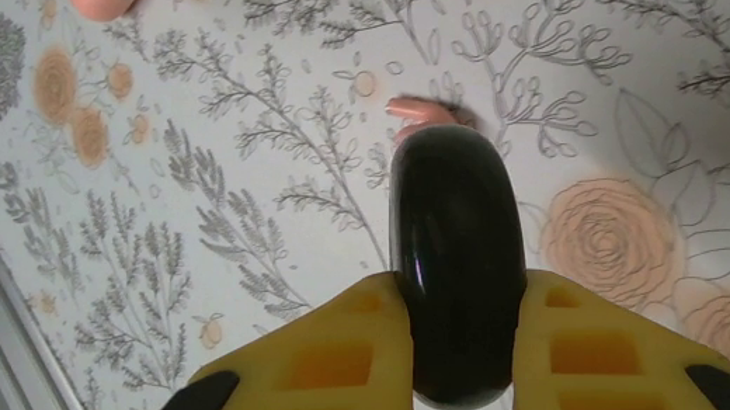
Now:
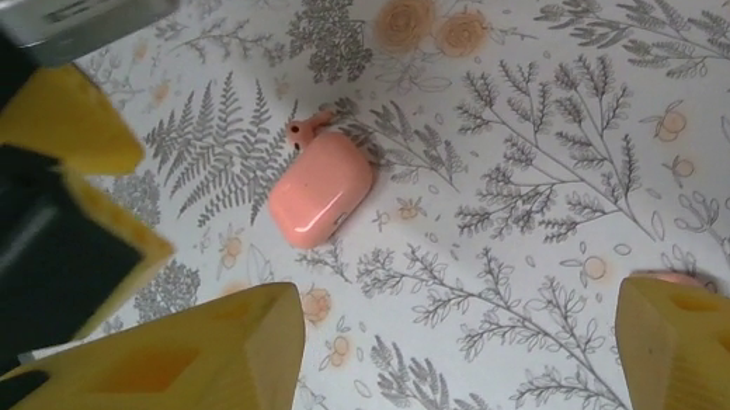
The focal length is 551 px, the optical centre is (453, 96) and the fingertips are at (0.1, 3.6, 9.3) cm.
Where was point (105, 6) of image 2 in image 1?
out of view
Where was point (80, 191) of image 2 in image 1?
out of view
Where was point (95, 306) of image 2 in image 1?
out of view
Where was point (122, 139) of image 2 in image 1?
out of view
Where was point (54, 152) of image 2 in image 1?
out of view
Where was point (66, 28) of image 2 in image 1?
out of view
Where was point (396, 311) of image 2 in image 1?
[186, 98]
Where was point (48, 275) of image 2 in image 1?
out of view
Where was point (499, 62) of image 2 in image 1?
out of view
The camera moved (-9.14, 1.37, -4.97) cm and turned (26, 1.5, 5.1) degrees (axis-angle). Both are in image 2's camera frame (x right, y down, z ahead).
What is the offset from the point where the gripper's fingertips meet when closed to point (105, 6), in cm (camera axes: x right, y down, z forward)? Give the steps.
Match in image 1: out of view, so can't triangulate
Depth by eye ≈ 14.9 cm
Right of the camera = (x - centre x) · depth / focal length = (105 - 453) · 14.9 / 551 = -9.4 cm
Down from the camera = (y - centre y) · depth / focal length = (6 - 96) · 14.9 / 551 = -2.4 cm
From the fingertips = (right, down, depth) - fingertips = (-9.4, -2.4, 14.9) - (0.1, 3.6, 9.3) = (-9.5, -6.0, 5.6) cm
Between the fingers? no
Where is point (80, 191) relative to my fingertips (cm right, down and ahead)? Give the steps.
Match in image 1: out of view, so can't triangulate
Depth by eye ≈ 16.2 cm
Right of the camera = (x - centre x) · depth / focal length = (80 - 453) · 16.2 / 551 = -11.0 cm
Down from the camera = (y - centre y) · depth / focal length = (191 - 96) · 16.2 / 551 = 2.8 cm
From the fingertips = (right, down, depth) - fingertips = (-11.0, 2.8, 16.2) - (0.1, 3.6, 9.3) = (-11.1, -0.8, 6.9) cm
Between the fingers? no
